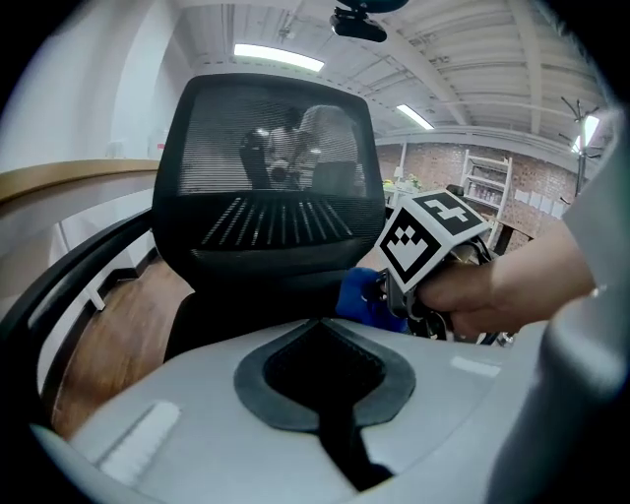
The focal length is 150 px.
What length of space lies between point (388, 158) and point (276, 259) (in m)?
5.746

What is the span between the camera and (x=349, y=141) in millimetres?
311

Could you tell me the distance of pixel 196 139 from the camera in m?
0.196

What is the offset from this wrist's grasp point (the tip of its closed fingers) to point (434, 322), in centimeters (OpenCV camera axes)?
(11.6, 2.3, 1.4)

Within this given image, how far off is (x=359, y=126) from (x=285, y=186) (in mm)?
264

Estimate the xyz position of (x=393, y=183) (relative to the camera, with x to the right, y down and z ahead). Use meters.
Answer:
(1.496, -1.315, 2.608)

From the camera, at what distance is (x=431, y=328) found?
128 millimetres

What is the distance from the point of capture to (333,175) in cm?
31.0

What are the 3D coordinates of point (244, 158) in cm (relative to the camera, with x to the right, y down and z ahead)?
(-13.9, -17.5, 24.2)

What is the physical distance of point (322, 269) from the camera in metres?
0.420

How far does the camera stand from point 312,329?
0.094m

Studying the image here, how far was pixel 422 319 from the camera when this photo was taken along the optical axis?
13.3 cm

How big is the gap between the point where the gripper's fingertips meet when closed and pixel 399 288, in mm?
85

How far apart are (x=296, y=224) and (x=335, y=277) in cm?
19.3

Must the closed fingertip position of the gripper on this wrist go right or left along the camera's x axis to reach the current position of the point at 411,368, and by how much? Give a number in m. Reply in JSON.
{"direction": "right", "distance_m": 0.032}

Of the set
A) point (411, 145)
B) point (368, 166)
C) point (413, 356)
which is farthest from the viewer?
point (411, 145)

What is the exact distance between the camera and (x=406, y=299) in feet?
0.418

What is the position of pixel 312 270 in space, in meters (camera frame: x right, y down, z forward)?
(-0.013, 0.056, 0.410)

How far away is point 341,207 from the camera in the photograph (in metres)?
0.327

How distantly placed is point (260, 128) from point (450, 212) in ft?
1.135

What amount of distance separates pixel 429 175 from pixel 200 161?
5212 mm

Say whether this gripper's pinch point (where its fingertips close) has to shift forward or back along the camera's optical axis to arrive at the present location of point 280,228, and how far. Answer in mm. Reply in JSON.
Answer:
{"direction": "forward", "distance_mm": 196}

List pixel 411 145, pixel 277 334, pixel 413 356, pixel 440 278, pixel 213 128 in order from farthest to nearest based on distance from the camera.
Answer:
1. pixel 411 145
2. pixel 213 128
3. pixel 440 278
4. pixel 277 334
5. pixel 413 356

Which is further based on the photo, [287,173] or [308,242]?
[308,242]

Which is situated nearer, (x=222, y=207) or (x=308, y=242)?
(x=222, y=207)

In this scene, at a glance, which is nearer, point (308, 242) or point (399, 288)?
point (399, 288)

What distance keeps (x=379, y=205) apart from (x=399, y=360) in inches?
13.72
